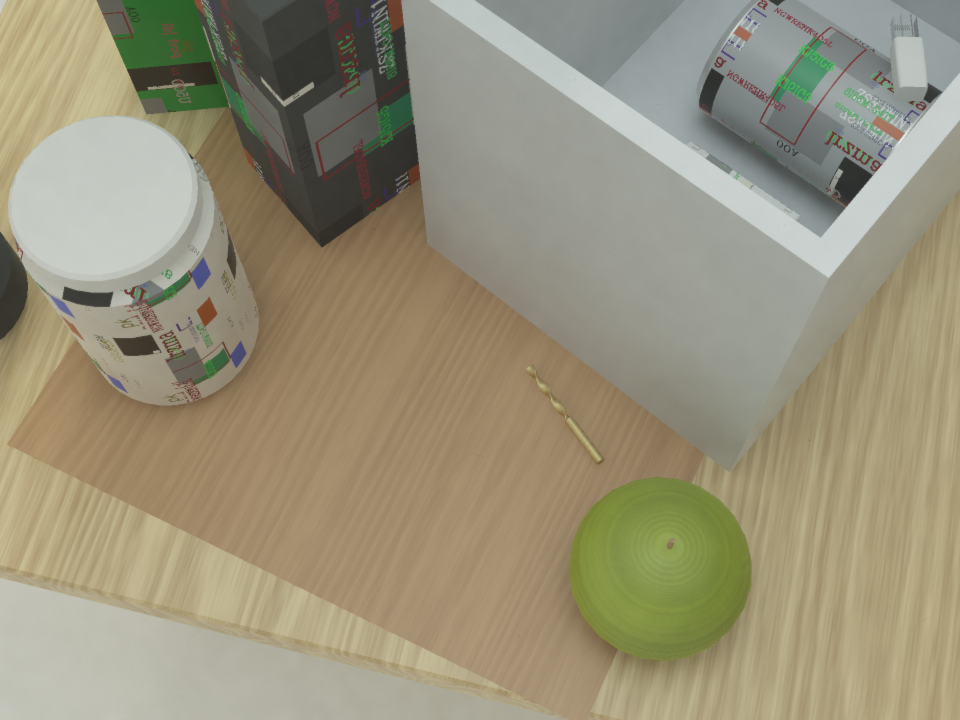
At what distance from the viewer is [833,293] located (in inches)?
20.44

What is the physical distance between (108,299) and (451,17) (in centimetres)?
19.0

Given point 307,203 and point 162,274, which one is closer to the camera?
point 162,274

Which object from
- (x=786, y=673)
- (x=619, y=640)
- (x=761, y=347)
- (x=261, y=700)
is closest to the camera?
(x=761, y=347)

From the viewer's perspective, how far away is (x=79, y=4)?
31.02 inches

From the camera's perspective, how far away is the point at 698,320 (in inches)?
22.27

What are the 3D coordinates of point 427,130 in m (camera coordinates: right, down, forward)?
(-0.024, -0.104, 0.611)

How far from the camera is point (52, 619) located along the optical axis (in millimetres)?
1290

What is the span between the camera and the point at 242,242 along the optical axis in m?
0.726

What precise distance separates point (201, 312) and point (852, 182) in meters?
0.327

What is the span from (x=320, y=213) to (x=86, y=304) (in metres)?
0.155

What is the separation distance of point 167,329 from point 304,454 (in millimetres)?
108

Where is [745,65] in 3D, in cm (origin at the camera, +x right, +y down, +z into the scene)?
(13.5, -14.9, 68.4)

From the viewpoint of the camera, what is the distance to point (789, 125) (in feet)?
2.239

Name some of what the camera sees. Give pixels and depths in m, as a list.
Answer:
- plug [907, 59]: 0.659 m

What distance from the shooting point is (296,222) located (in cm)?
73.0

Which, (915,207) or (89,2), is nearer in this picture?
(915,207)

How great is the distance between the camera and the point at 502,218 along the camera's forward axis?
2.059 ft
